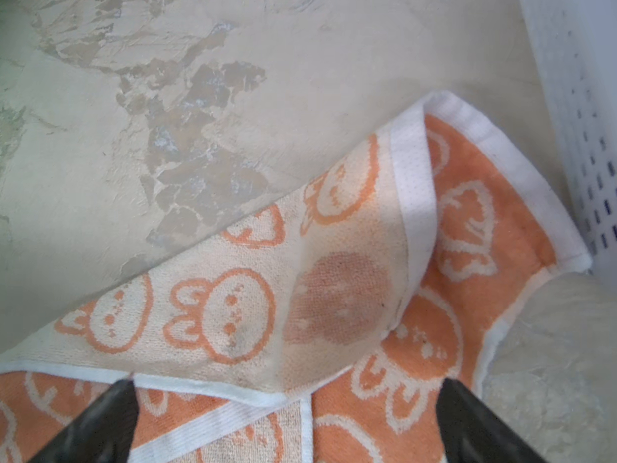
**lateral offset of the orange towel at pixel (331, 312) from the gripper fingers? Use centimetres. Answer in JSON. Use signs: + is left.**
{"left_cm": -2.7}

